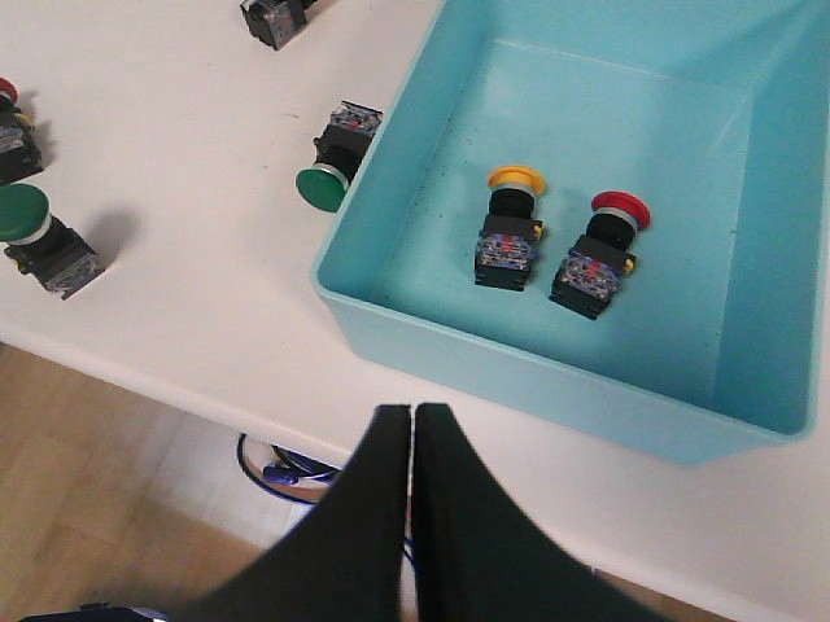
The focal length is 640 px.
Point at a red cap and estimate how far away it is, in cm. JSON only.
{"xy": [617, 200], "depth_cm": 40.8}
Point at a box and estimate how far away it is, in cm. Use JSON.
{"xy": [687, 104], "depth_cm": 48.6}
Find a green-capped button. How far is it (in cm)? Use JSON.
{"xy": [23, 206], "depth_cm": 35.8}
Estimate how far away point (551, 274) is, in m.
0.422
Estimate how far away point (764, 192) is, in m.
0.411
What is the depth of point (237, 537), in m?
1.075
